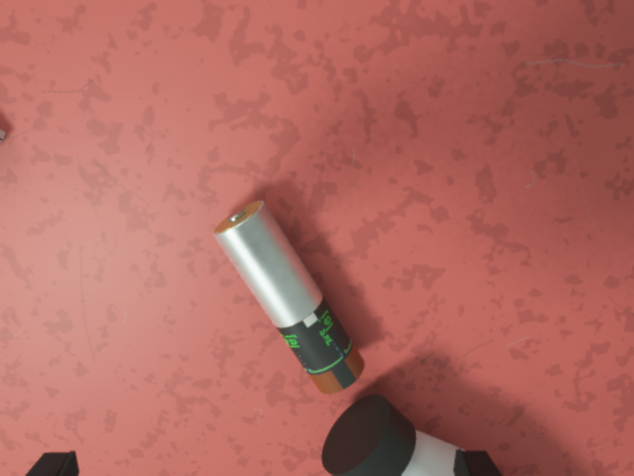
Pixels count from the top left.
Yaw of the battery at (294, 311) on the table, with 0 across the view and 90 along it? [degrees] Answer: 60°.
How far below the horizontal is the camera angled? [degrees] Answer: 68°.
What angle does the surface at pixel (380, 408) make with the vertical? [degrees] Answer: 0°.
